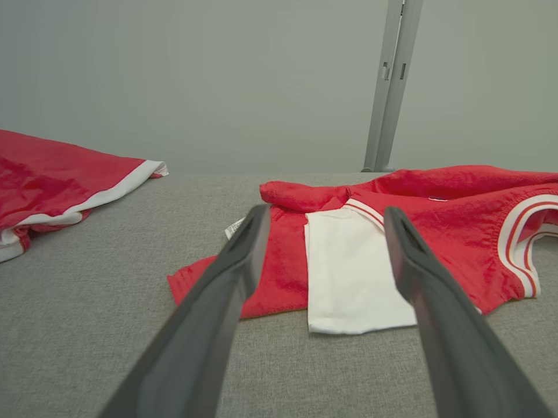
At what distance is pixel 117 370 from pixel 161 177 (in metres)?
0.30

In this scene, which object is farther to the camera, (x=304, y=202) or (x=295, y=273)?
(x=304, y=202)

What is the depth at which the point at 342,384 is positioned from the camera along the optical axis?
180 mm

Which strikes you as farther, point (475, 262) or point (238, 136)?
point (238, 136)

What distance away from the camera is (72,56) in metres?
0.61

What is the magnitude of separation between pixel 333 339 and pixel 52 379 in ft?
0.60

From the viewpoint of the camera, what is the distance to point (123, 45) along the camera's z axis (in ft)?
1.96

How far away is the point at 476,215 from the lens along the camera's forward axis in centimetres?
25.8

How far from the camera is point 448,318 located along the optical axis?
0.06 m

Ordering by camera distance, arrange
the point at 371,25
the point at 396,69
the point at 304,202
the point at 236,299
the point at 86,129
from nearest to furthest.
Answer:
the point at 236,299 → the point at 304,202 → the point at 371,25 → the point at 396,69 → the point at 86,129

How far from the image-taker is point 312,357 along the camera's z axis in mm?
194

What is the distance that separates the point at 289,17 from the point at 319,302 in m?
0.58

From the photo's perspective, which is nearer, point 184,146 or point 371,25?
point 371,25

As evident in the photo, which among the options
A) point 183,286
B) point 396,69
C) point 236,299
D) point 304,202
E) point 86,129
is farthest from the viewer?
point 86,129

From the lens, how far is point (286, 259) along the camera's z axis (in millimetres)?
243

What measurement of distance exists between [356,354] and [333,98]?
0.59 metres

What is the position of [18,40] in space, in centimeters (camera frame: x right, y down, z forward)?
(-52.0, -33.7, 58.8)

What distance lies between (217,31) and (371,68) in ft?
1.12

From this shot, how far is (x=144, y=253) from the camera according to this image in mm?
285

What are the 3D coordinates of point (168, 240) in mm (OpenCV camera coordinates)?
(-109, 31, 299)

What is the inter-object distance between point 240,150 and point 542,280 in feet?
2.07

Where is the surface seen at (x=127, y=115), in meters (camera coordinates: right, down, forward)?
(-0.341, -0.212, 0.676)

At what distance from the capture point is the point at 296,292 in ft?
0.76
